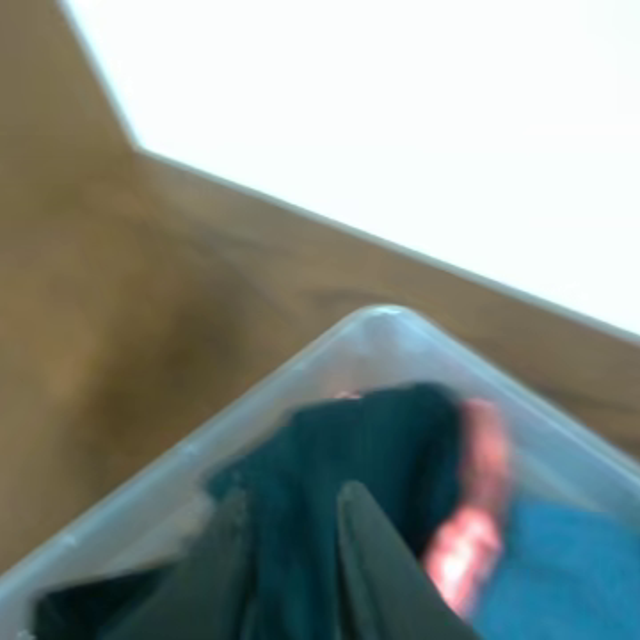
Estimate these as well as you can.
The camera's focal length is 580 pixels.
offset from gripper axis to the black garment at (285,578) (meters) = 0.01 to the left, 0.14 down
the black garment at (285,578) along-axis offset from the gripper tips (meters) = 0.11
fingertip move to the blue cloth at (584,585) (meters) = 0.12 to the right, 0.14 down, 0.11 forward
